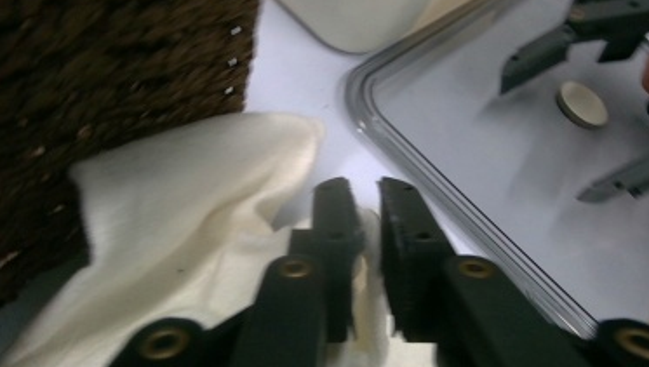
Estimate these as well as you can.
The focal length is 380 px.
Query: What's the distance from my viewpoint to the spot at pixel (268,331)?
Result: 0.054 m
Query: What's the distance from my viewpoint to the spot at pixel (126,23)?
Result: 0.069 m
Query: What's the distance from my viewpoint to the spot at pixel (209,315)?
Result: 0.091 m
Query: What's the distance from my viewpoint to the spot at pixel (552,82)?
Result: 0.252 m
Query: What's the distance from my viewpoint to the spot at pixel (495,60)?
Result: 0.243 m
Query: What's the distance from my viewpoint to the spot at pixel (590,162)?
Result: 0.222 m
